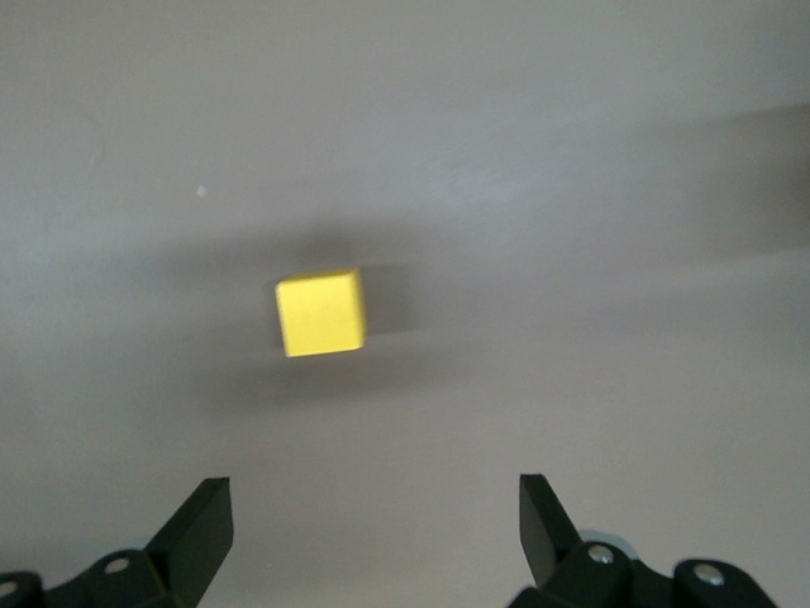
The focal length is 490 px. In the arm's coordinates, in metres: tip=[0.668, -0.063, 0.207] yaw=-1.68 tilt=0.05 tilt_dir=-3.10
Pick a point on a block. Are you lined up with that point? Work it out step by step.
Block: at (323, 316)
Going straight down, the gripper lands at: (389, 339)
Offset right in the image ~ -0.041 m
Offset up in the image ~ 0.028 m
Image right, in the arm's axes = (cos(yaw), sin(yaw)) = (cos(-1.68), sin(-1.68)) = (-0.109, -0.994)
Image up, in the arm's axes = (-sin(yaw), cos(yaw)) = (0.994, -0.109)
Move = offset right * image right + offset up * image up = -0.041 * (-0.109, -0.994) + 0.028 * (0.994, -0.109) = (0.032, 0.038) m
Goal = tip + move = (0.668, -0.063) + (0.032, 0.038) = (0.700, -0.025) m
Length of the move = sqrt(0.032**2 + 0.038**2) = 0.050 m
Lined up (within 0.02 m)? 0.050 >= 0.02, so no
